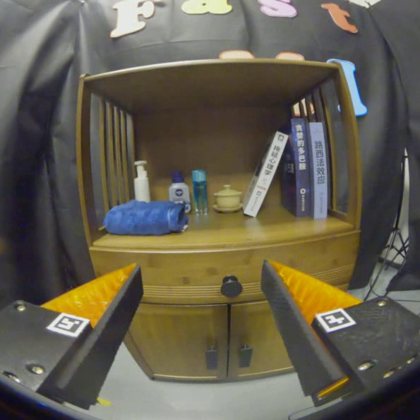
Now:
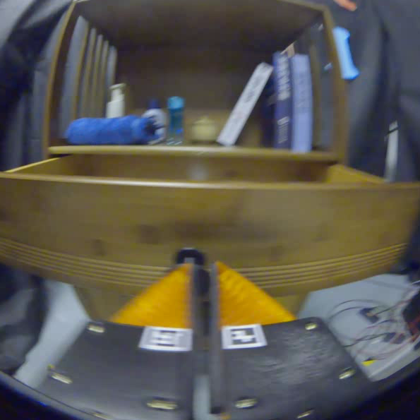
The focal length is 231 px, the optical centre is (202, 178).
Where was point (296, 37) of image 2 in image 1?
[308, 92]
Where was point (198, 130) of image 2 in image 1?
[222, 201]
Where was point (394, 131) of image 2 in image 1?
[406, 158]
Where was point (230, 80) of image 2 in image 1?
[246, 139]
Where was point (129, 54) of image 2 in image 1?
[144, 118]
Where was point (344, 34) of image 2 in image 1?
[350, 68]
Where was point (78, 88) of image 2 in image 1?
[105, 174]
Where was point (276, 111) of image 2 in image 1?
[296, 181]
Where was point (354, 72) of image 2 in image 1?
[364, 109]
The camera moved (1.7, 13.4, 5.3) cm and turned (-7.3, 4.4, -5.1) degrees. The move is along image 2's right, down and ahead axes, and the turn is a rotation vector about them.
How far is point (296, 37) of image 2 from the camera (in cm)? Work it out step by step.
Match in image 1: (308, 92)
Lens distortion: too large to triangulate
Estimated depth ≈ 48.6 cm
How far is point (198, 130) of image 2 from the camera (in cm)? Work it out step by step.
Match in image 1: (222, 201)
Lens distortion: too large to triangulate
Estimated depth ≈ 59.5 cm
